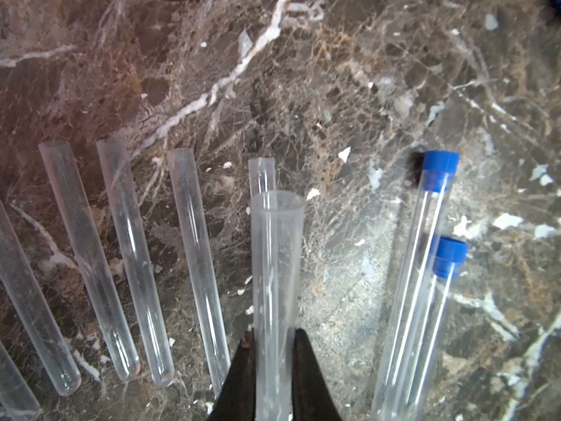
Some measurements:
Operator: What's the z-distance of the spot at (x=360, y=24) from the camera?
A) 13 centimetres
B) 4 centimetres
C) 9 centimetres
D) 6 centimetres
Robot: A
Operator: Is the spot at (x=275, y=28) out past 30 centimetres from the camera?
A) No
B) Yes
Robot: A
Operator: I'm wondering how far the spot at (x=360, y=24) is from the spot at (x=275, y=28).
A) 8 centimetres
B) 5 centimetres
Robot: B
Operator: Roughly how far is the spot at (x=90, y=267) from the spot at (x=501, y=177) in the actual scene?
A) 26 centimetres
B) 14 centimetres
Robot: A
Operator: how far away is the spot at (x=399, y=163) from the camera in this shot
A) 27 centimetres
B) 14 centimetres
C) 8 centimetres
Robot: B
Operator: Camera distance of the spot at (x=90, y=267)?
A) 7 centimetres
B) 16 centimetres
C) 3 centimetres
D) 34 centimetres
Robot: B
